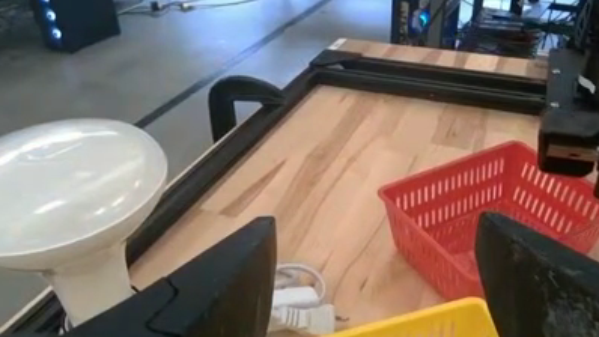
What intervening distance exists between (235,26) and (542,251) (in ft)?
12.436

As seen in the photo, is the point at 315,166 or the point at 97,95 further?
the point at 97,95

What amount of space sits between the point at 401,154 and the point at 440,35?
1.476 metres

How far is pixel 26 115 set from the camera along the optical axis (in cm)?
262.4

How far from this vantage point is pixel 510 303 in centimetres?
8.7

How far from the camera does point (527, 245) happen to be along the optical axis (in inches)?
3.28

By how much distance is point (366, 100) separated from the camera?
2.091ft

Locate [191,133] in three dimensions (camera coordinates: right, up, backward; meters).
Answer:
(-0.507, 0.170, -2.359)

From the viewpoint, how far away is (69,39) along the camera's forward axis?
3358mm

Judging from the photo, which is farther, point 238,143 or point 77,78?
point 77,78

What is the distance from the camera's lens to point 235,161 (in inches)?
20.77

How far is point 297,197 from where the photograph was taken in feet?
1.539

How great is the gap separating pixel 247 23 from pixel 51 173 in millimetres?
3706

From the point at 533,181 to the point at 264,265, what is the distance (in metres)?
0.378

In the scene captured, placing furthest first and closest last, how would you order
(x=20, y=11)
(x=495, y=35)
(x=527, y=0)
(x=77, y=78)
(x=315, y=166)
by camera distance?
(x=20, y=11) → (x=77, y=78) → (x=527, y=0) → (x=495, y=35) → (x=315, y=166)

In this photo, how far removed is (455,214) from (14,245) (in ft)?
1.086

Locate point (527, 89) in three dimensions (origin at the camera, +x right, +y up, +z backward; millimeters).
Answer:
(295, 102, -607)

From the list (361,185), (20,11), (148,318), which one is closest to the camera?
(148,318)

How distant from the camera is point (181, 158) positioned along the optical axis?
2.179 metres

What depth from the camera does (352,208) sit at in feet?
1.475

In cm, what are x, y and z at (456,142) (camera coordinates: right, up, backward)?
(17.7, 3.0, -53.5)

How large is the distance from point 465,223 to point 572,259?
1.165 ft

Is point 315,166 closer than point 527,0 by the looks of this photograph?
Yes
